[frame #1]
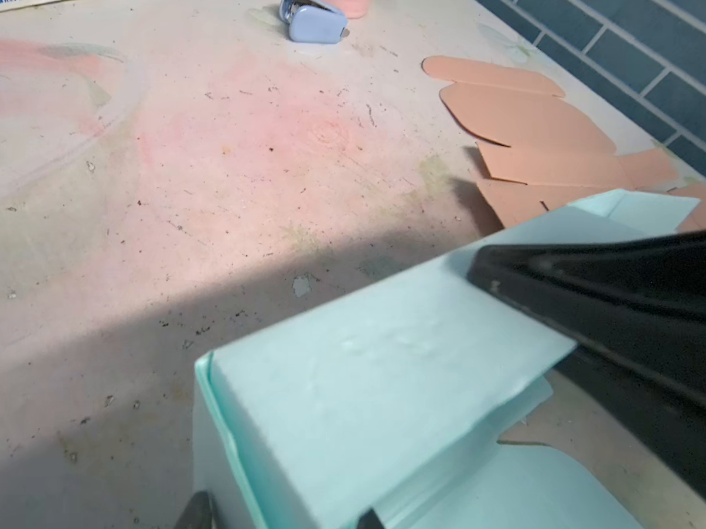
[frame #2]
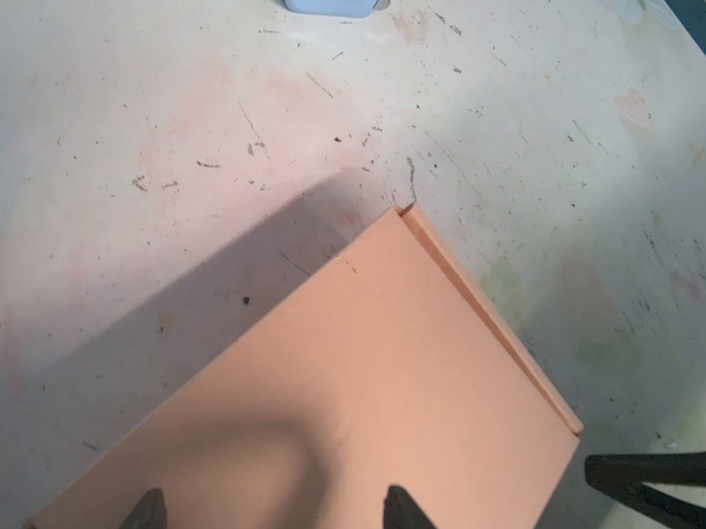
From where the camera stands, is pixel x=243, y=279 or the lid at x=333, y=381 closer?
the lid at x=333, y=381

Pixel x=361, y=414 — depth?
12.3 cm

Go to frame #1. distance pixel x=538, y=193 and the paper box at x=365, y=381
34.6 cm

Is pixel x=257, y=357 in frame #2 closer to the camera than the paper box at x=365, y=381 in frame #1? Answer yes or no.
no

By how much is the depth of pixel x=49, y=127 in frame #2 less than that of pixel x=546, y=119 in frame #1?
34.2 cm

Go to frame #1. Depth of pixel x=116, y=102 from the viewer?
23.9 cm

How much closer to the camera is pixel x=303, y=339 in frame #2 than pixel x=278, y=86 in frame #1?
19.9 cm

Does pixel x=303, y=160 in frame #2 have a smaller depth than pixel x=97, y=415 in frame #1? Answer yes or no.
no

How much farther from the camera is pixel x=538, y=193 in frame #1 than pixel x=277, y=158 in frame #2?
19.5 cm

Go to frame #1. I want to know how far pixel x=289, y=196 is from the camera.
25.5 cm

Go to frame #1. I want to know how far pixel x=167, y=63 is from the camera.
28.2 cm

